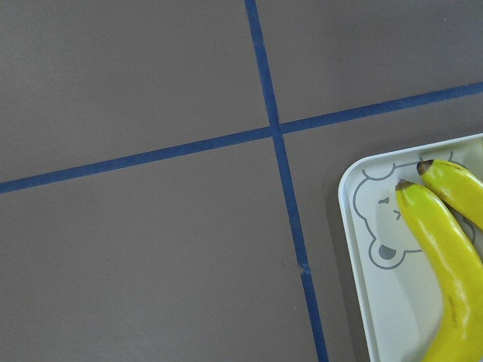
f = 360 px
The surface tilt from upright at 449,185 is 72°.
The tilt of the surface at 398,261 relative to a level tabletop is 3°.
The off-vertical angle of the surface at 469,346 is 82°.
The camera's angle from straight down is 3°.
